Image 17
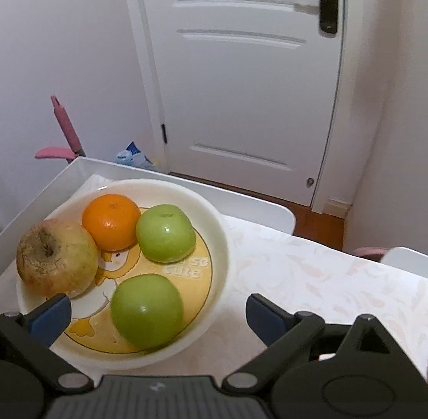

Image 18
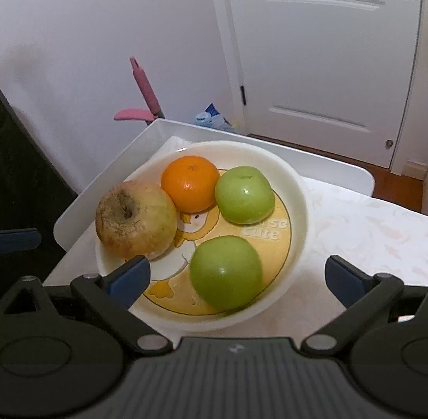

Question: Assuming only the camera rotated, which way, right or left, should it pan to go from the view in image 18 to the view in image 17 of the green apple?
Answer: Right

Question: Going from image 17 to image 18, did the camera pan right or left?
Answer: Left

